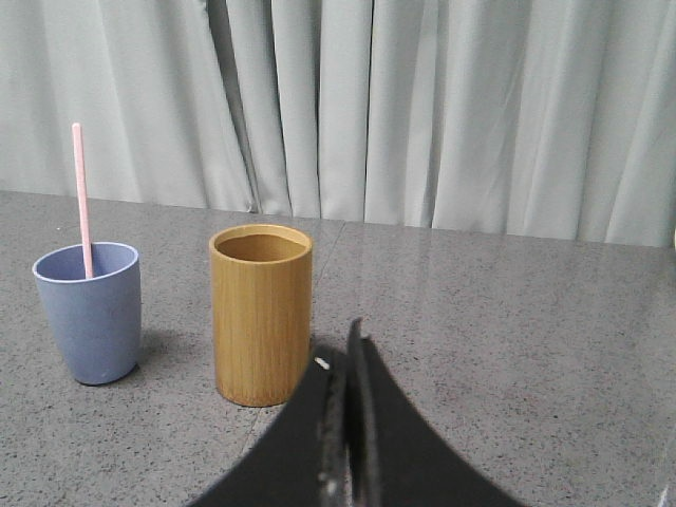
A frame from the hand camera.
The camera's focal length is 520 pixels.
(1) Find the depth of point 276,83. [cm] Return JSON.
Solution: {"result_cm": 79}
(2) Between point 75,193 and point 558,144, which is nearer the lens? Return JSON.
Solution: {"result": "point 558,144"}
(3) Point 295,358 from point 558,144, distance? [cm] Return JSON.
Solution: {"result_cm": 53}
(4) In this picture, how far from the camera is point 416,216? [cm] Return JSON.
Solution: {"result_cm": 83}
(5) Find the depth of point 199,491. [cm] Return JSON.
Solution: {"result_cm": 35}
